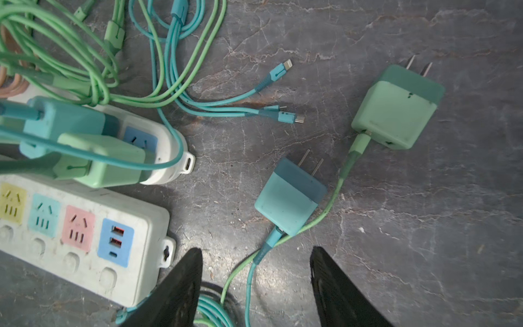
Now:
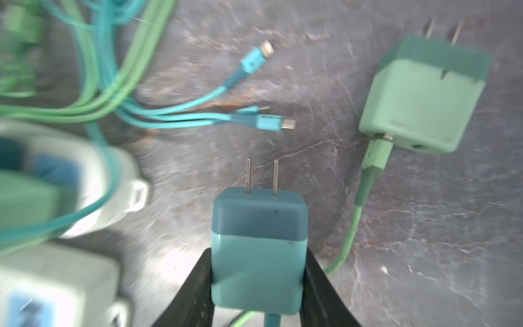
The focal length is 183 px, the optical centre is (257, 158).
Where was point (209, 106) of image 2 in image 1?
[242, 103]
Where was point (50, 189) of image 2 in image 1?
[141, 149]
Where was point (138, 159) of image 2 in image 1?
[188, 138]
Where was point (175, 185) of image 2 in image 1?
[213, 158]
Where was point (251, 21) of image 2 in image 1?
[277, 42]
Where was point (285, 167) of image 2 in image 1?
[295, 150]
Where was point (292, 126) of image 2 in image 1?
[303, 121]
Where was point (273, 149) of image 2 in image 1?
[287, 137]
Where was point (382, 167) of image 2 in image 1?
[361, 152]
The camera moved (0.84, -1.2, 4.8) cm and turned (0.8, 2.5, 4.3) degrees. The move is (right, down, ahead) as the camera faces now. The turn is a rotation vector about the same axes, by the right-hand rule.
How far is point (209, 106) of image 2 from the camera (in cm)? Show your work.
Same point in image 1: (242, 103)
Lens distortion: small
Corrected for the turn = (242, 103) rotated by (-0.8, -2.5, -4.3) degrees = (230, 107)
Disparity in x = 230 - 209 = 21 px
Pixels from centre = 230 - 257 = -27 px
Depth = (focal length * move right - pixels from centre * move ahead) / disparity = (183 * 0.84 - (-27) * 4.8) / 21 = (153.72 - (-129.6)) / 21 = 283.32 / 21 = 13.5 cm
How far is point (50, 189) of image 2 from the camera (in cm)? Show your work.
Same point in image 1: (141, 149)
Lens distortion: small
Corrected for the turn = (141, 149) rotated by (-0.8, -2.5, -4.3) degrees = (129, 161)
Disparity in x = 129 - 50 = 79 px
Pixels from centre = 129 - 257 = -128 px
Depth = (focal length * move right - pixels from centre * move ahead) / disparity = (183 * 0.84 - (-128) * 4.8) / 79 = (153.72 - (-614.4)) / 79 = 768.12 / 79 = 9.7 cm
